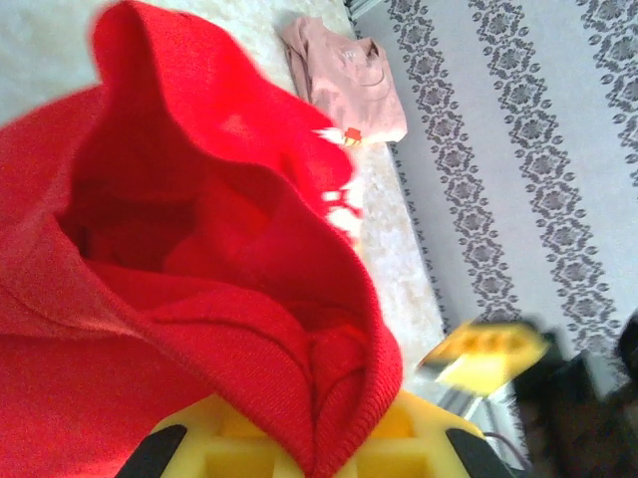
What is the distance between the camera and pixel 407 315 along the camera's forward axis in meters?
0.601

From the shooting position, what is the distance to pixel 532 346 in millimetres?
214

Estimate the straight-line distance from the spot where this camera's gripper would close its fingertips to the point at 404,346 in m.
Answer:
0.515

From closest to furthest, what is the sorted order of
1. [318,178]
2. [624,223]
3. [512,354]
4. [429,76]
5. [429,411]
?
[429,411] < [318,178] < [512,354] < [624,223] < [429,76]

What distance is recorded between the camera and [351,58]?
58.8cm

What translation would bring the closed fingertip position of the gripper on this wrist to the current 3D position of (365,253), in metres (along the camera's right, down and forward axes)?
(0.074, -0.019, 0.462)

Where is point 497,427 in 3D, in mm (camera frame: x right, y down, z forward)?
(353, 353, 739)

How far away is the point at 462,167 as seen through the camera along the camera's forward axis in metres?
0.703

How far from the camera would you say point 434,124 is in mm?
720

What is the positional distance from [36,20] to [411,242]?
0.557 metres

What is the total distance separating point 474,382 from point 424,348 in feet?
1.307

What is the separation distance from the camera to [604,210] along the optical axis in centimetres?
58.2

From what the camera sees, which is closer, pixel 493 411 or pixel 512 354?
pixel 512 354

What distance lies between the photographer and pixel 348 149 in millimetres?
584

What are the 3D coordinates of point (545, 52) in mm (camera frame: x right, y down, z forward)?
(356, -290, 591)

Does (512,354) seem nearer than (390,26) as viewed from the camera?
Yes

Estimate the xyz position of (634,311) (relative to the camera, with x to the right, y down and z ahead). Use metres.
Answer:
(0.483, 0.103, 0.581)

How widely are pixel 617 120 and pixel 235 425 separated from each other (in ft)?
2.270

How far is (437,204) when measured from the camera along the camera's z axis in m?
0.742

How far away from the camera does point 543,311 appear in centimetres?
66.0

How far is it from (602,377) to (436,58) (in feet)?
2.084

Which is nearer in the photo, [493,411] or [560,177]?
[560,177]

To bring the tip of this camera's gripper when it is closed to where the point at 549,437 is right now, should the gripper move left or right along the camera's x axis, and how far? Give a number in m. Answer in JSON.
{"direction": "right", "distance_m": 0.133}

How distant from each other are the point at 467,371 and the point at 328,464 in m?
0.197

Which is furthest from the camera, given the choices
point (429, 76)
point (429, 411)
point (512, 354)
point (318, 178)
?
point (429, 76)

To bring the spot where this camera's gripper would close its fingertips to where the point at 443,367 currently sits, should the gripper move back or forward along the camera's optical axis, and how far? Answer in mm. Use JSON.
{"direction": "forward", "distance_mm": 130}

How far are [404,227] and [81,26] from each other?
50.9 centimetres
